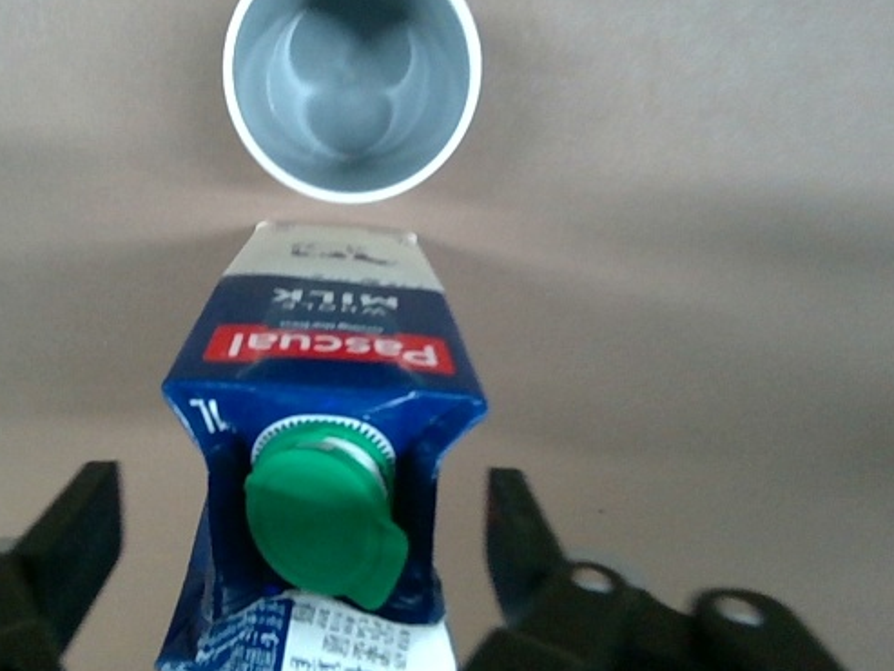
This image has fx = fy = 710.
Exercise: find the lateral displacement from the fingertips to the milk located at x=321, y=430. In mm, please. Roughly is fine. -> Right by 5 mm.
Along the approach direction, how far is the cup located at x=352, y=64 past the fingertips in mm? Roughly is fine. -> 157 mm.
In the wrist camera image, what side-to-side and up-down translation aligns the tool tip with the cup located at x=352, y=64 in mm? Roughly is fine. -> Right by 12 mm and up by 129 mm.
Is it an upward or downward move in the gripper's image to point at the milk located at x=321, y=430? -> Up.
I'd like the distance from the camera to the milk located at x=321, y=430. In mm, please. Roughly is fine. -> 141 mm.
